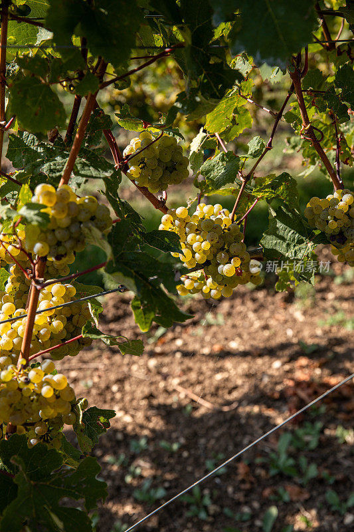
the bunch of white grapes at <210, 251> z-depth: 92cm
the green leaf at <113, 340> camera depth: 84cm
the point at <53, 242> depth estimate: 73cm
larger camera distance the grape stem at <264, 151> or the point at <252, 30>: the grape stem at <264, 151>
